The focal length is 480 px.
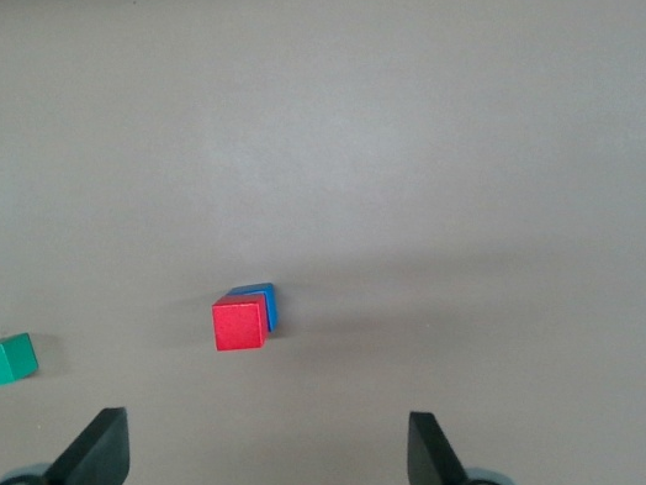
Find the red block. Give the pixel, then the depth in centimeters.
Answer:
(239,323), 48.4 centimeters

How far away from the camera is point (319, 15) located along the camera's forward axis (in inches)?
21.73

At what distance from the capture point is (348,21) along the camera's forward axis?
1.811 feet

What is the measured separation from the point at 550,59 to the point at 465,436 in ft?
1.50

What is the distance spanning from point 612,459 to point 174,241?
0.60 metres

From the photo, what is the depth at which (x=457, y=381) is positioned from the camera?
0.59 metres

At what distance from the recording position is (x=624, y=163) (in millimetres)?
562

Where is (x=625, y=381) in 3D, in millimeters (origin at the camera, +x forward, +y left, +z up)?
(585, -366, -169)

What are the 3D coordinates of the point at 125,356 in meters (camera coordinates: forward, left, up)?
(0.593, 0.251, -0.144)

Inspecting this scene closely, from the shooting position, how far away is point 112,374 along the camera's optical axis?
0.59m

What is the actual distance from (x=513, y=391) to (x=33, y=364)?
0.60 meters

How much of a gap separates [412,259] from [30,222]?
0.47 metres

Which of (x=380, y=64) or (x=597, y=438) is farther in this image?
(x=597, y=438)

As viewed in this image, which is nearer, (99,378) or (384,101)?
(384,101)

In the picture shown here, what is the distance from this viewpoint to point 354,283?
0.58 m

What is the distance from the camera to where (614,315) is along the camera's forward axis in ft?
1.90

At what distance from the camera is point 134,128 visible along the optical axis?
0.57 metres
